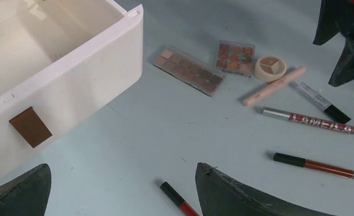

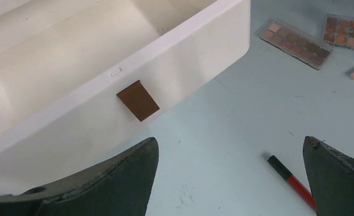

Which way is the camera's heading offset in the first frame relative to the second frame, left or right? right
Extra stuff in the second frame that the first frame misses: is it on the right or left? left
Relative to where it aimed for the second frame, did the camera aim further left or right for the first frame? right
